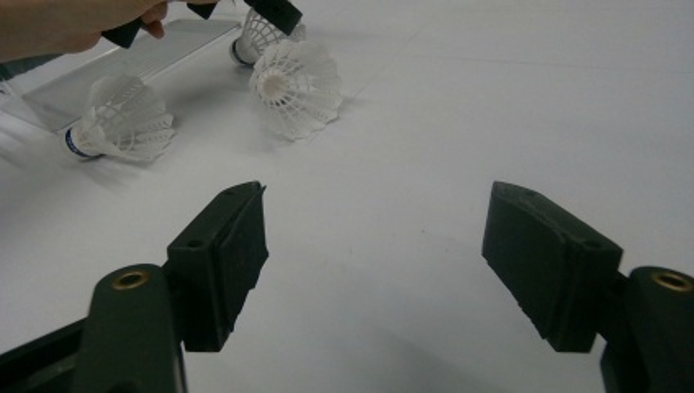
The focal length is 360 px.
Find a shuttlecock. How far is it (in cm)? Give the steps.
Location: (295, 77)
Edges: (276, 45), (318, 129)
Size in the image = sqrt((318 - 276)**2 + (129 - 45)**2) = 94 px
Physical size ~ 6.0 cm
Distance = focal length * physical size / size in the image = 360 * 6.0 / 94 = 23.0 cm
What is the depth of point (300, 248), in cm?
17.5
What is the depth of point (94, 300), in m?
0.06
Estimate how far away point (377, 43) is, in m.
0.34
